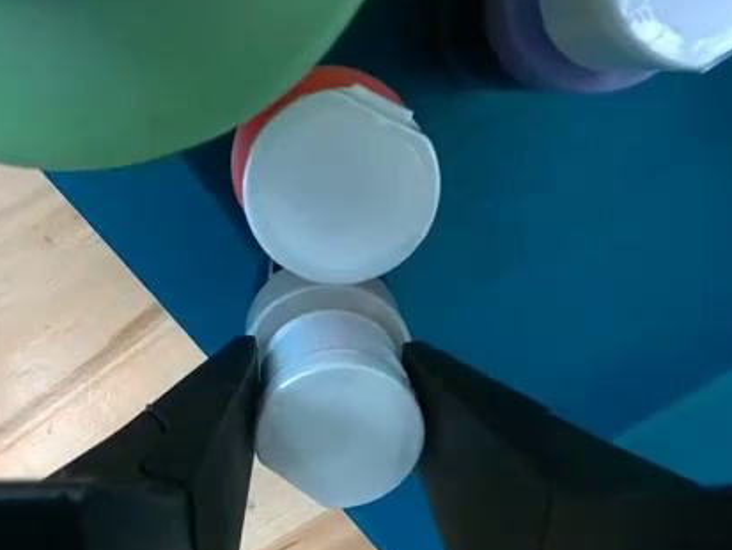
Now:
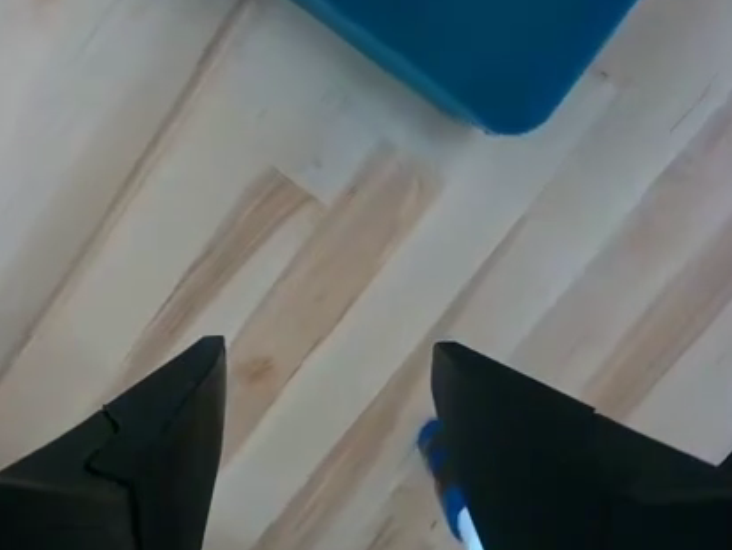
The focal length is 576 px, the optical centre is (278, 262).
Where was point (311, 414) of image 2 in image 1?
out of view
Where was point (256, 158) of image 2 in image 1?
hidden
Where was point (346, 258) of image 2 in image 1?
out of view
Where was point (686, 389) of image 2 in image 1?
out of view
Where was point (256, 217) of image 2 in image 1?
hidden
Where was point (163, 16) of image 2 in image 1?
[77, 254]
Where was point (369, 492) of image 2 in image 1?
out of view
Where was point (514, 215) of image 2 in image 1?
out of view
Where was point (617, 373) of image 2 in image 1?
out of view
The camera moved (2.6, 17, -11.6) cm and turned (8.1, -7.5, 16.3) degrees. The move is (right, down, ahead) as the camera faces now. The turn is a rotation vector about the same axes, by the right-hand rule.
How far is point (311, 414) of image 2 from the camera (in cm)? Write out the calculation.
Match in image 1: out of view, so can't triangulate
Depth by eye ≈ 34.2 cm
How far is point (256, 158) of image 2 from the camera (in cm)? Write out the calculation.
Match in image 1: hidden, so can't triangulate
Depth by eye ≈ 31.7 cm
